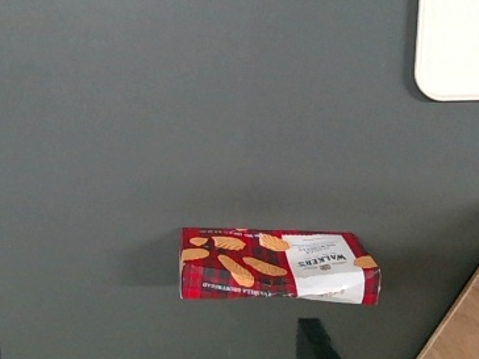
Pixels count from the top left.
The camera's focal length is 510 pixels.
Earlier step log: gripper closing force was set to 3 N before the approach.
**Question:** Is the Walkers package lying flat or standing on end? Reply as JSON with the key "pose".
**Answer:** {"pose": "lying flat"}

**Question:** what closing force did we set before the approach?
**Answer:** 3 N

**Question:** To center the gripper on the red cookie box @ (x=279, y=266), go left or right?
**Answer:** Right

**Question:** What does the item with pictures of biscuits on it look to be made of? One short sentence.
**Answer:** It looks like printed cardboard.

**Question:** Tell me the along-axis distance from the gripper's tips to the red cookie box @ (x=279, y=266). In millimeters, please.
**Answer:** 385 millimeters

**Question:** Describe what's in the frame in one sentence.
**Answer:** A red tartan box of Walkers shortbread lies on a dark grey surface, with part of a white rounded-corner object at the top right and a light brown, wood-like object at the bottom right.

